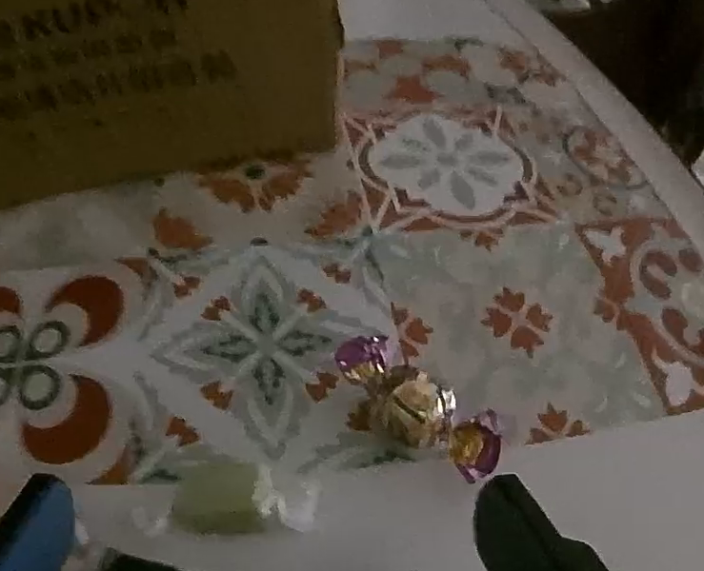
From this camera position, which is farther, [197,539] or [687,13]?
[687,13]

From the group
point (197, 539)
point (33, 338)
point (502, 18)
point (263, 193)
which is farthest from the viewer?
point (502, 18)

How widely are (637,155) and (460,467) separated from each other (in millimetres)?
218

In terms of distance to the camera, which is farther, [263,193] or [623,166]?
[623,166]

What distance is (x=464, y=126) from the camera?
295 mm

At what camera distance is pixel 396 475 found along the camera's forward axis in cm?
16.8

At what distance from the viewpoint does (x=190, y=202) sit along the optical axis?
0.25m

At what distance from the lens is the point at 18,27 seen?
181 millimetres

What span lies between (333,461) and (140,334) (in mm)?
83

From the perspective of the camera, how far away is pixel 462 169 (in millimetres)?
268

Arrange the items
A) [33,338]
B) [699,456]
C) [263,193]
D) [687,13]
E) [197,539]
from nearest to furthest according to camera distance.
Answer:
1. [197,539]
2. [699,456]
3. [33,338]
4. [263,193]
5. [687,13]

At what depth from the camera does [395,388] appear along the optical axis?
0.17m

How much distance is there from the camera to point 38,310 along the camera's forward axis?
20.3 centimetres

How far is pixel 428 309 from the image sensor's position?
21.1 centimetres

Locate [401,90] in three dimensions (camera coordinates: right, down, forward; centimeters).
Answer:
(2.9, -10.9, 31.6)

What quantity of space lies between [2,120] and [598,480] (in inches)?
10.34

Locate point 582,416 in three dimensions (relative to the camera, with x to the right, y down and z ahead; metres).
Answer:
(0.078, 0.042, 0.183)

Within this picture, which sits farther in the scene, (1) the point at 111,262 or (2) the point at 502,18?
(2) the point at 502,18

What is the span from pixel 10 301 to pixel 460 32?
0.33 meters

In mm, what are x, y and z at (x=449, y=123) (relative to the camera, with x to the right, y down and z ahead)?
(52, -84, 296)

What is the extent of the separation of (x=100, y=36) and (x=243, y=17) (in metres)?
0.06

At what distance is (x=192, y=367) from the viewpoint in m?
0.19

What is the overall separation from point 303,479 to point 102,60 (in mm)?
173
